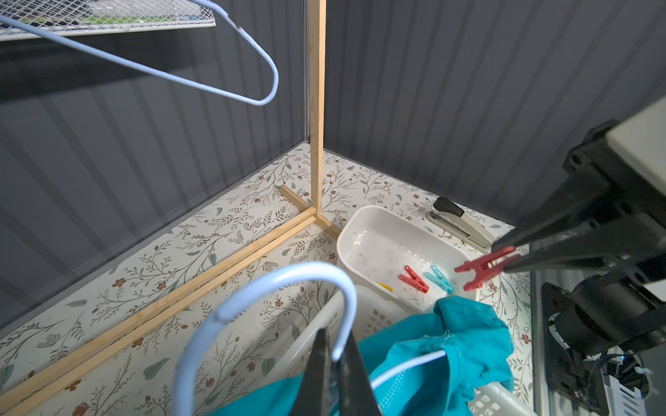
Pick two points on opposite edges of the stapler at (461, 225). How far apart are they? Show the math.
Real span ≈ 5.6 cm
Edge pixels: (455, 236), (469, 215)
Span in pixels = √((469 - 455)² + (236 - 215)²) = 25 px
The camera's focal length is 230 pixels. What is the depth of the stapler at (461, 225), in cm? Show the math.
Depth = focal length × real span / span in pixels = 230 × 5.6 / 25 = 51.5 cm
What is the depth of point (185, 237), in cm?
50.2
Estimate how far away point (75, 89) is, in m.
0.343
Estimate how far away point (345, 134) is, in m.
0.827
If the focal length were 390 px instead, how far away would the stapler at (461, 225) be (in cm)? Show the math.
Depth = focal length × real span / span in pixels = 390 × 5.6 / 25 = 87.4 cm
